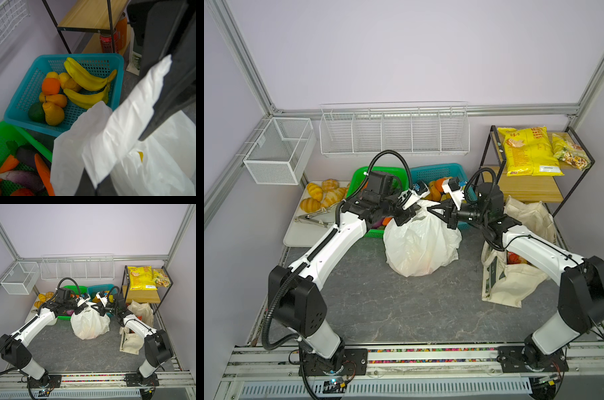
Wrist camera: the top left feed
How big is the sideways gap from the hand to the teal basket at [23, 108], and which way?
Left: 0.248 meters.
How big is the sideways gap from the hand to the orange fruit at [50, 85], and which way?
Left: 0.147 meters.
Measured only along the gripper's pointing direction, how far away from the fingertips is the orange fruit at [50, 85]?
0.309 meters.
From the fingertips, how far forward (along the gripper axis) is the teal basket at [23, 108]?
0.276 meters.
